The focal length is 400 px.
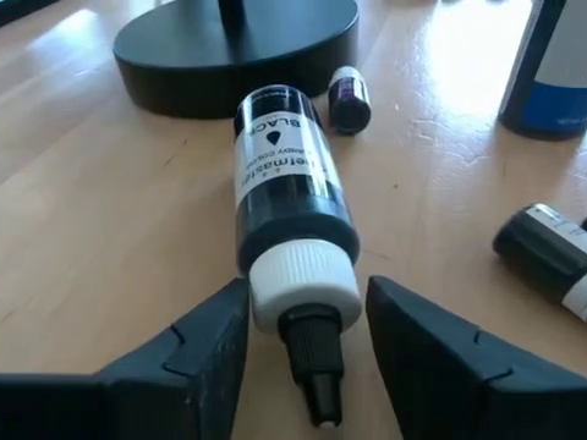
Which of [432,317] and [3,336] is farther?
[3,336]

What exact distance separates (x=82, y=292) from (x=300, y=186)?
0.083 metres

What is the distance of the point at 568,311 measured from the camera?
0.116 m

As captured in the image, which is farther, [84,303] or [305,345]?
[84,303]

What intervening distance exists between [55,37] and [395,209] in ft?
1.180

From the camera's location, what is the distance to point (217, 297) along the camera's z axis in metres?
0.088

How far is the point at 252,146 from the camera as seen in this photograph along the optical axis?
0.126 m

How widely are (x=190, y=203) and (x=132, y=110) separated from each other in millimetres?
101

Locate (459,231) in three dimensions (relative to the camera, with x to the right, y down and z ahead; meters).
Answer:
(0.056, 0.004, 0.140)

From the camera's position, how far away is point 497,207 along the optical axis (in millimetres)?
147

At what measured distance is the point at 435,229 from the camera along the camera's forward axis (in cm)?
14.1

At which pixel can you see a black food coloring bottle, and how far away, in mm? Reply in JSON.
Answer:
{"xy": [287, 172], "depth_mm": 110}

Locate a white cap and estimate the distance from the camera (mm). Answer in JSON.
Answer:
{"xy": [269, 293], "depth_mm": 88}

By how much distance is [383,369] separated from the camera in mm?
94

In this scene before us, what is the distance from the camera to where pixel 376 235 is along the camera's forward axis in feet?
0.461

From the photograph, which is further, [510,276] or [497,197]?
[497,197]

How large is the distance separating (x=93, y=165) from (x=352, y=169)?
12.2cm

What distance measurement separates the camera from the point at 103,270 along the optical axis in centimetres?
13.5

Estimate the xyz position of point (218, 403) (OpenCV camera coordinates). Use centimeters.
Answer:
(-1.4, 3.4, 7.2)
